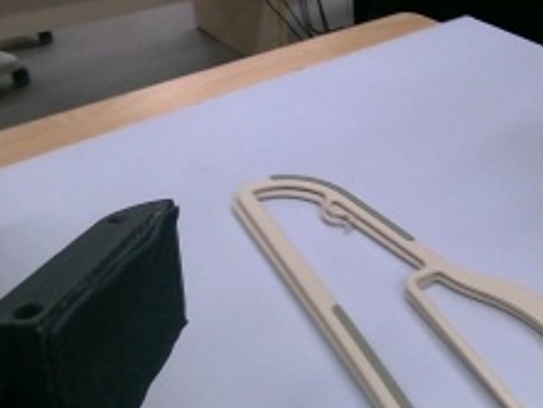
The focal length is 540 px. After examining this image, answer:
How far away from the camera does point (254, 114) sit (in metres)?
0.49

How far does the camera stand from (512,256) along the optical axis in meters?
0.34

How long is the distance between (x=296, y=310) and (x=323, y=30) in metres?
1.82

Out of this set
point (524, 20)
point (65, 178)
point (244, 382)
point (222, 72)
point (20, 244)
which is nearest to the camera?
point (244, 382)

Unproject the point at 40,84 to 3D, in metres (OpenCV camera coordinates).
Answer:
(-0.748, -0.395, 1.885)

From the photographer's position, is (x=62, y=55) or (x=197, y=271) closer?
(x=197, y=271)

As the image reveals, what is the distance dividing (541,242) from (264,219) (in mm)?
194

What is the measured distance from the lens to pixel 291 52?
0.64 m

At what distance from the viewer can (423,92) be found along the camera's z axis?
1.699ft

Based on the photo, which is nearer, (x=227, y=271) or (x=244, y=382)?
(x=244, y=382)

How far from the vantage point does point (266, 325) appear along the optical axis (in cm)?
31.1

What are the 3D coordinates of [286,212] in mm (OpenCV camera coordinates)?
(12, 6, 389)

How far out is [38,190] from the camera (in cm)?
42.2

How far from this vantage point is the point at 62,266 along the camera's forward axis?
7.7 centimetres

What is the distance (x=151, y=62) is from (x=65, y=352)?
2.04 m

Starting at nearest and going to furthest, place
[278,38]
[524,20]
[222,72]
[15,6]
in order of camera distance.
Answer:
[222,72], [524,20], [15,6], [278,38]

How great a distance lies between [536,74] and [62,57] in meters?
1.87

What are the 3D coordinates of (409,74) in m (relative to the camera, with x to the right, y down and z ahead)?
(0.146, -0.137, 0.547)

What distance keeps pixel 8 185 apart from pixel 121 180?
8.1 centimetres

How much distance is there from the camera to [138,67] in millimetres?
1960

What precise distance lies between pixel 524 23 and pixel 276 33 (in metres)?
0.88

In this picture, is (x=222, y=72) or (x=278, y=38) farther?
(x=278, y=38)

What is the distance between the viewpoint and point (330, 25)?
2014 mm
